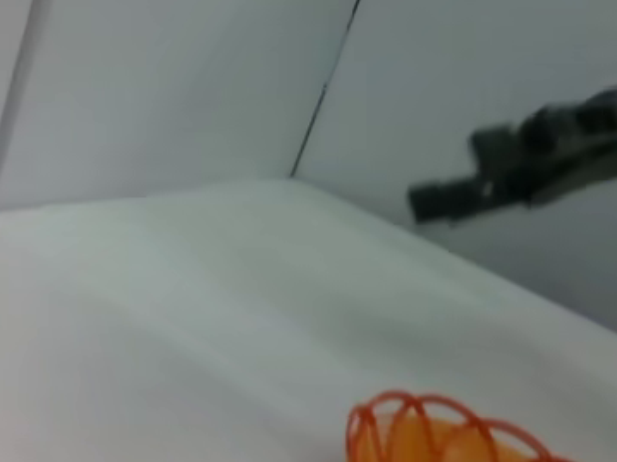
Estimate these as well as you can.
Q: Distance of the surface at (411, 318) from the lens? (Unit: centimetres)
A: approx. 70 centimeters
Q: Can you see whether the surface at (408, 356) or the surface at (311, 246) is farther from the camera?
A: the surface at (311, 246)
Q: Find the distance between the surface at (537, 76) and the camera. (Unit: centimetres)
A: approx. 84 centimeters
Q: I'd like the distance from the camera to the surface at (119, 251). (Unit: centimetres)
A: approx. 62 centimeters
